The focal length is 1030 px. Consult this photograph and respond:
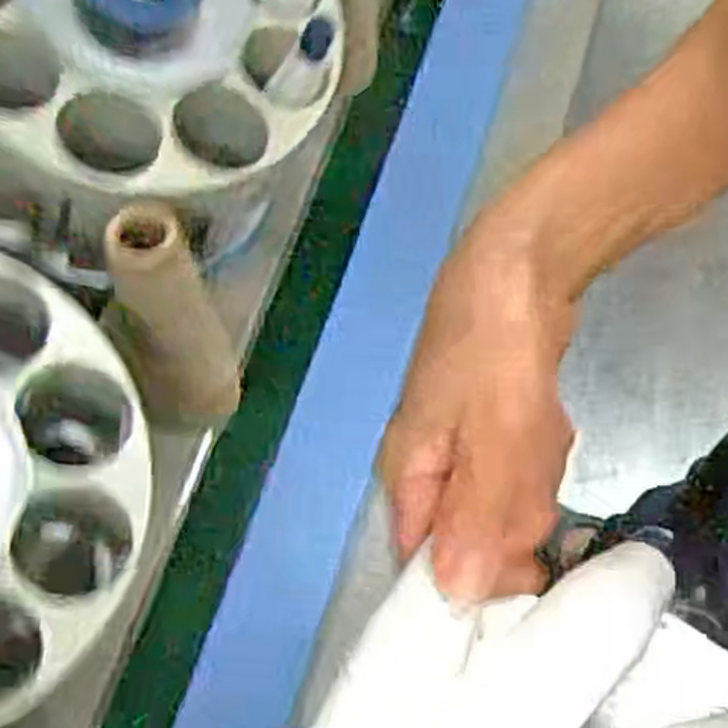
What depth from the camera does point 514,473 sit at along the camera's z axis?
1.153 ft

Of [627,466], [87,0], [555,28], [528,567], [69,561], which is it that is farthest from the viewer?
[555,28]

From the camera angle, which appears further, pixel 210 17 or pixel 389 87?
pixel 389 87

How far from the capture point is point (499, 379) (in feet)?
1.164

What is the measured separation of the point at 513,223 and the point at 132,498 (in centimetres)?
26.3

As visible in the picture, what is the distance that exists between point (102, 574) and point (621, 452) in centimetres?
87.2

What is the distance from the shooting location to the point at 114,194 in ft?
1.901

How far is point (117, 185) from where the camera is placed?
0.578m

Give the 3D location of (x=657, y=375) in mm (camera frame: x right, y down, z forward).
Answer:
(383, 15, 1329)

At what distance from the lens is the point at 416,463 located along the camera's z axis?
1.171 feet

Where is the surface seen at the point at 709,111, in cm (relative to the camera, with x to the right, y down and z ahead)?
(12.6, -9.2, 37.2)

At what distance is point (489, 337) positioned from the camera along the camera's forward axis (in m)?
0.355

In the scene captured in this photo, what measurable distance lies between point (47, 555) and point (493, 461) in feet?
1.253

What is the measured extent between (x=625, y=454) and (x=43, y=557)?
35.55 inches

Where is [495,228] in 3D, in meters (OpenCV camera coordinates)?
(0.045, -0.047, 0.354)

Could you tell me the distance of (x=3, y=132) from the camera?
1.838 ft

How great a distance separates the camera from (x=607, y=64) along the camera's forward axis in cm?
186.0

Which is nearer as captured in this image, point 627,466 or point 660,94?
point 660,94

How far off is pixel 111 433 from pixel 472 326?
0.376 m

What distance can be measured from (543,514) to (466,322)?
7.1 cm

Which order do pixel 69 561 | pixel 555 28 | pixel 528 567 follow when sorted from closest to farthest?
1. pixel 528 567
2. pixel 69 561
3. pixel 555 28

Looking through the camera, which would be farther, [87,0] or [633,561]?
[87,0]

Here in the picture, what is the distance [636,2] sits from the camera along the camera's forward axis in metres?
1.838
